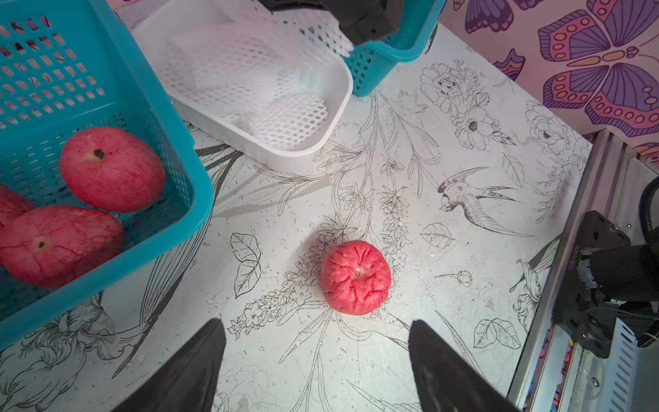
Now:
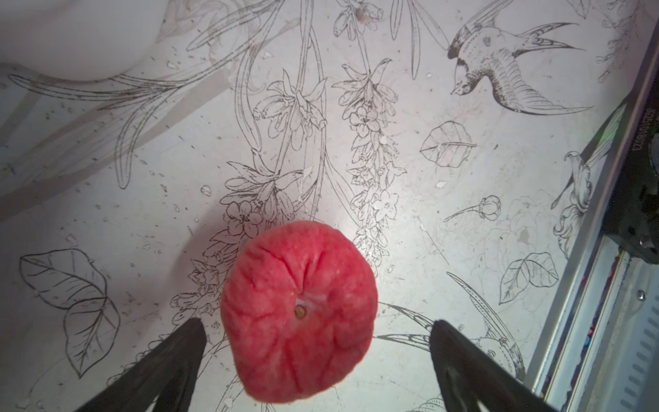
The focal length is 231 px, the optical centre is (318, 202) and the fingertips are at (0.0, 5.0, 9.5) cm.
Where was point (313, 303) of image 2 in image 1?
[363, 269]
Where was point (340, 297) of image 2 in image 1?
[375, 267]
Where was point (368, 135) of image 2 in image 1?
[392, 219]
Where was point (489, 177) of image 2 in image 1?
[463, 259]
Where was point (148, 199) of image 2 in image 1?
[287, 223]
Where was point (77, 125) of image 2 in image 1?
[269, 186]
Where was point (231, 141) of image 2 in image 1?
[327, 207]
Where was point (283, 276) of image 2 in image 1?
[354, 253]
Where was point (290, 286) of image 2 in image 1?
[356, 258]
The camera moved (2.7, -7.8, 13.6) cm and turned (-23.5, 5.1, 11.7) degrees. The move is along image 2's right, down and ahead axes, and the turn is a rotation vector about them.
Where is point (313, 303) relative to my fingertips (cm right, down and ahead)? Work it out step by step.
Same point in image 1: (363, 269)
Lens distortion: small
Without the rotation = (363, 269) rotated by (23.5, -5.1, -11.7) degrees = (344, 165)
Disparity in y = 165 − 303 = -138 px
Pixels from centre = 165 − 202 = -37 px
Depth = (focal length × move down − pixels from centre × move ahead) / disparity = (231 × (-7.8) − (-37) × 13.6) / (-138) = (-1801.8 − (-503.2)) / (-138) = -1298.6 / (-138) = 9.4 cm
Right of the camera ≈ -0.2 cm
Down from the camera ≈ 3.9 cm
From the fingertips = (right, down, depth) − fingertips = (-0.2, 3.9, 9.4) − (0.0, 5.0, 9.5) = (-0.2, -1.1, -0.1) cm
Would closing now pinch that exact spot? maybe
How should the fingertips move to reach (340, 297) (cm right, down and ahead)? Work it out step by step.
Same point in image 1: (375, 267)
Lens distortion: small
Without the rotation = (375, 267) rotated by (23.5, -5.1, -11.7) degrees = (355, 160)
Disparity in y = 160 − 297 = -137 px
Pixels from centre = 160 − 202 = -42 px
Depth = (focal length × move down − pixels from centre × move ahead) / disparity = (231 × (-7.8) − (-42) × 13.6) / (-137) = (-1801.8 − (-571.2)) / (-137) = -1230.6 / (-137) = 9.0 cm
Right of the camera ≈ 0.8 cm
Down from the camera ≈ 3.5 cm
From the fingertips = (right, down, depth) − fingertips = (0.8, 3.5, 9.0) − (0.0, 5.0, 9.5) = (0.8, -1.5, -0.5) cm
Would closing now pinch that exact spot? maybe
